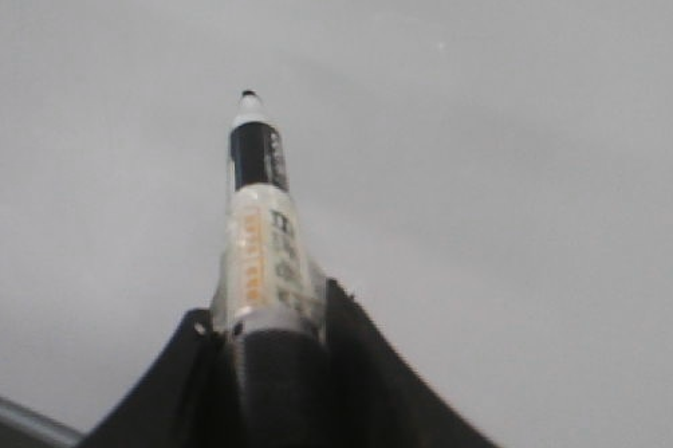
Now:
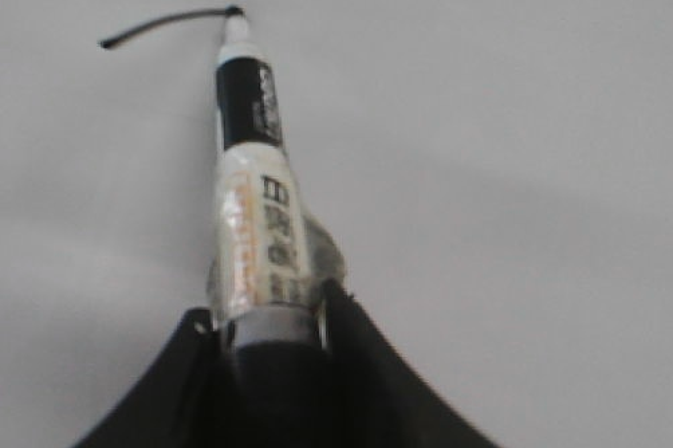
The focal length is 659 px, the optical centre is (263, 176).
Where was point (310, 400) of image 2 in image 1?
on the gripper
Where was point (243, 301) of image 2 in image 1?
moved
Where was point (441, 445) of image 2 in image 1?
on the gripper
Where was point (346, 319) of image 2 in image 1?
on the gripper
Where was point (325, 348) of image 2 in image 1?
on the gripper
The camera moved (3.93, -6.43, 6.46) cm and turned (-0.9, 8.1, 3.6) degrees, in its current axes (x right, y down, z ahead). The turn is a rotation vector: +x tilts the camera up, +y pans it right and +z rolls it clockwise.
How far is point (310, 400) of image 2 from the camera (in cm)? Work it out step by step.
Same point in image 1: it moves with the camera, so can't triangulate
Depth by eye: about 9.5 cm
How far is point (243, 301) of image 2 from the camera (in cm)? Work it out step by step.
Same point in image 1: it moved, so can't triangulate
Depth by eye: about 11.5 cm
